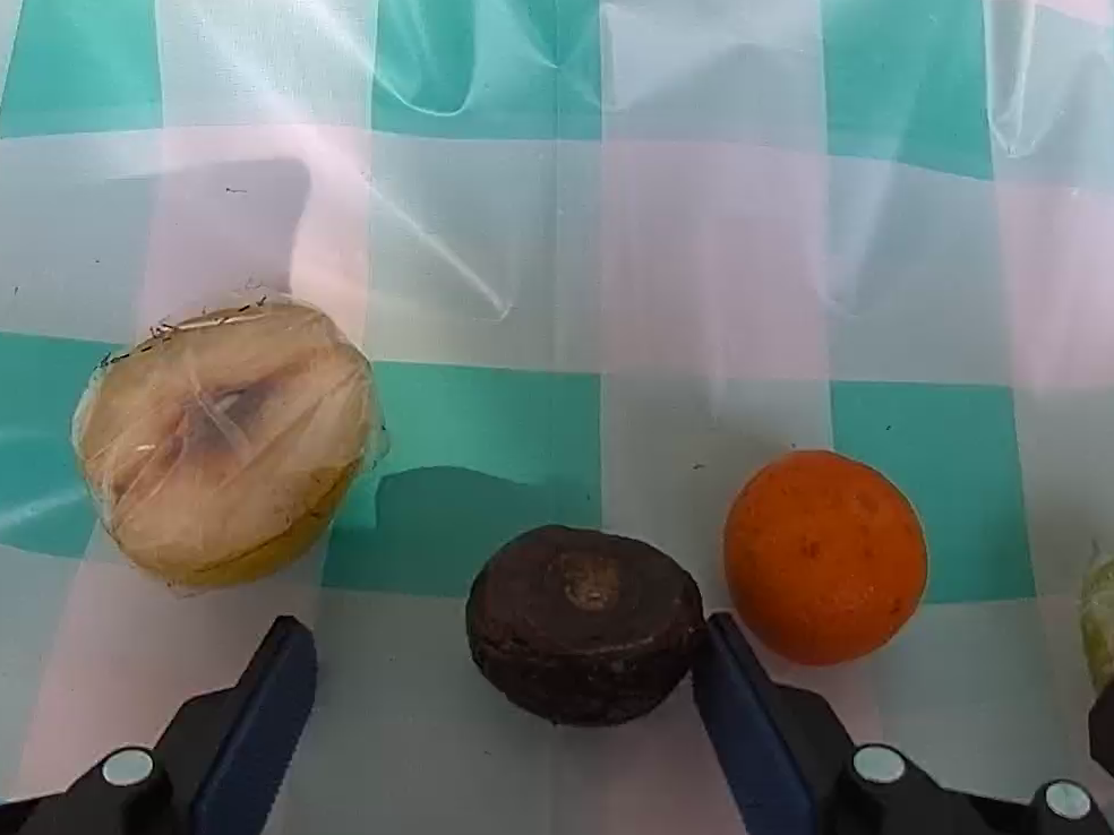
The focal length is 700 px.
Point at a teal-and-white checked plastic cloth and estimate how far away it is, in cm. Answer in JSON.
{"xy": [485, 49], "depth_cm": 14.7}
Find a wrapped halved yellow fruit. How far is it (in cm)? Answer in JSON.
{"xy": [224, 448], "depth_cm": 12.1}
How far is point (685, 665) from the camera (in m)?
0.108
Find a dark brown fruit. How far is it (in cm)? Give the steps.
Location: (581, 639)
Edges: (470, 593), (693, 662)
Size in the image = sqrt((693 - 470)**2 + (662 - 593)**2) = 233 px
True size ~ 3.8 cm
Distance from the camera = focal length * true size / size in the image = 700 * 3.8 / 233 = 11.4 cm
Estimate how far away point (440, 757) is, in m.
0.116
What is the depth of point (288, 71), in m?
0.143
